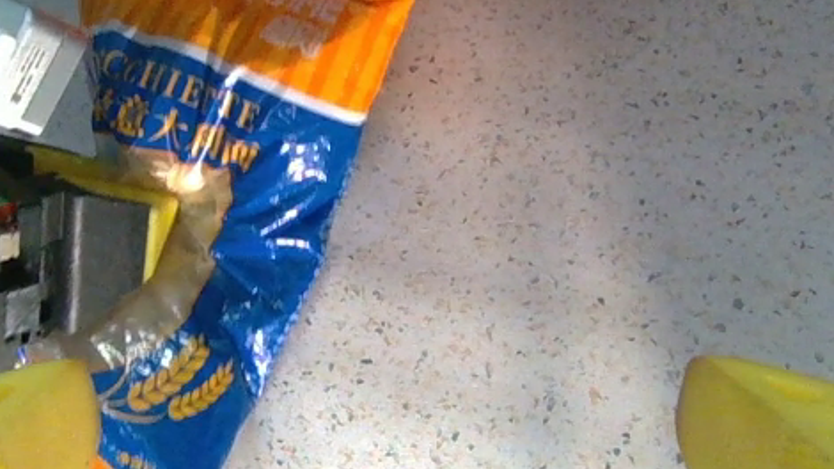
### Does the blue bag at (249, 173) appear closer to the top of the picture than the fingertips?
yes

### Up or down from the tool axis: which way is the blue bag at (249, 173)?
down

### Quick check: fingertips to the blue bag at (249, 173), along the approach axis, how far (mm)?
182 millimetres

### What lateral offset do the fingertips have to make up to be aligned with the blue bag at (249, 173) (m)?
0.054 metres to the left

